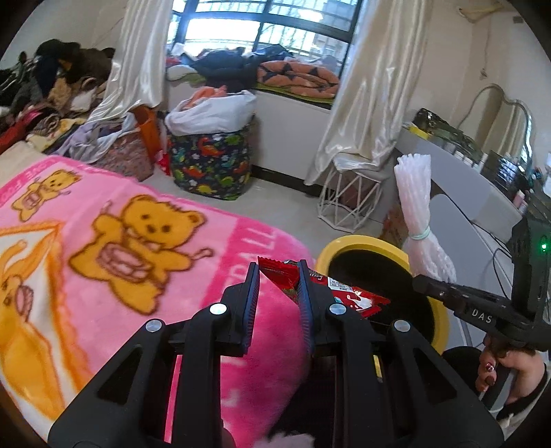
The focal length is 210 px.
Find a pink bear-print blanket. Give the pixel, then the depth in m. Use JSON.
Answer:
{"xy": [121, 247], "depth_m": 0.251}

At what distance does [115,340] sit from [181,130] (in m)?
1.018

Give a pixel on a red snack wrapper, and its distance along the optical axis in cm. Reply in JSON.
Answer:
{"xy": [348, 295], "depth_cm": 13.2}

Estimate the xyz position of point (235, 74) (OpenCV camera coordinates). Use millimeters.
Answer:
(-258, -933, 1129)

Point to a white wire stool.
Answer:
(351, 196)

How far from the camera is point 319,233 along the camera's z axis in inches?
49.37

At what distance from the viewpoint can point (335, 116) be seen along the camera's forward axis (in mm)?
1101

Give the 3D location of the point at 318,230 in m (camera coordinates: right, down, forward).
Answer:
(0.266, 0.068, 1.280)

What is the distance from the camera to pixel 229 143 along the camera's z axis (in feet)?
3.389

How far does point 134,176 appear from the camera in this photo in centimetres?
113.5

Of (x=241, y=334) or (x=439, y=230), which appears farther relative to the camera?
(x=439, y=230)

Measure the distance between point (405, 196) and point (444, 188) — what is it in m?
0.725

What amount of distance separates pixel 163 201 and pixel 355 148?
117.3cm

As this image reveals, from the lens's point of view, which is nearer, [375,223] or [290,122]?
[290,122]

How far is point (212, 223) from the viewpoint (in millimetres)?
345

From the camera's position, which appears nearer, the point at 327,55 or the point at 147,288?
the point at 147,288

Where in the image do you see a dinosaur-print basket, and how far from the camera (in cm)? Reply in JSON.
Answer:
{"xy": [212, 161], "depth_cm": 107.4}

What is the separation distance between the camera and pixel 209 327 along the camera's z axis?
0.064 m

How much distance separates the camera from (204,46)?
1581 millimetres

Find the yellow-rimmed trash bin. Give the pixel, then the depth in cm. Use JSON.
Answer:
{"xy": [365, 242], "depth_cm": 37.9}

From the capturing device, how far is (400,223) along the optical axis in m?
1.079

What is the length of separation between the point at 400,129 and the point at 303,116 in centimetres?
62.9
